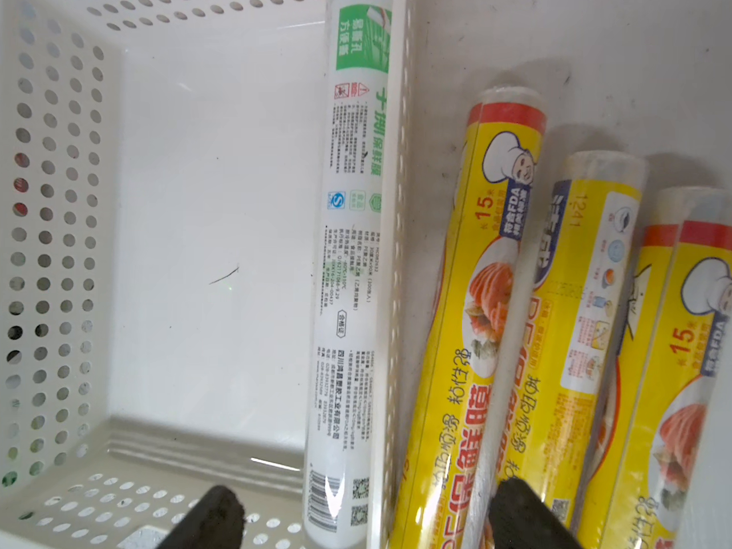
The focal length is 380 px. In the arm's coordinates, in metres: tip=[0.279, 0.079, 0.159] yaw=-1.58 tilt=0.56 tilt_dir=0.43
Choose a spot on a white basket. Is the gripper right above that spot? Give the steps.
White basket: at (158, 110)
Spot straight below the gripper: (416, 389)
Gap right in the image ≈ -0.197 m
Gap up in the image ≈ 0.187 m
Image right, in the arm's axes = (cos(yaw), sin(yaw)) = (cos(-1.58), sin(-1.58)) = (-0.009, -1.000)
Image up, in the arm's axes = (-sin(yaw), cos(yaw)) = (1.000, -0.009)
Move = gap right × image right + gap up × image up = -0.197 × (-0.009, -1.000) + 0.187 × (1.000, -0.009) = (0.189, 0.195) m
New position = tip + move = (0.279, 0.079) + (0.189, 0.195) = (0.468, 0.274) m
Distance to move = √(0.189² + 0.195²) = 0.272 m
Lined up (within 0.02 m)? 0.272 ≥ 0.02, so no
